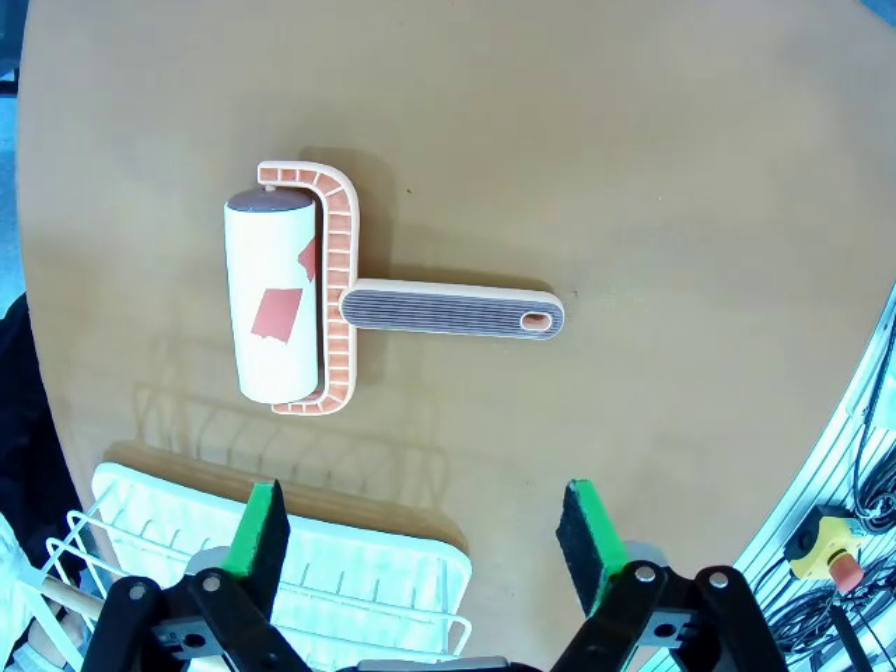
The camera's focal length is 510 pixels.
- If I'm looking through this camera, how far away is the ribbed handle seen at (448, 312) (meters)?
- 0.249 meters
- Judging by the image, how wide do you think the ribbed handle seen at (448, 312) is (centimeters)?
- 2.5 centimeters
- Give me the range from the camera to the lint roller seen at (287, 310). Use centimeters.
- 23.5 centimeters
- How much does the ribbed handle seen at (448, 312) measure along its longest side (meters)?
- 0.111 meters
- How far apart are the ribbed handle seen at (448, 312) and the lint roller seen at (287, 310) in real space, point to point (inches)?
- 3.1 inches
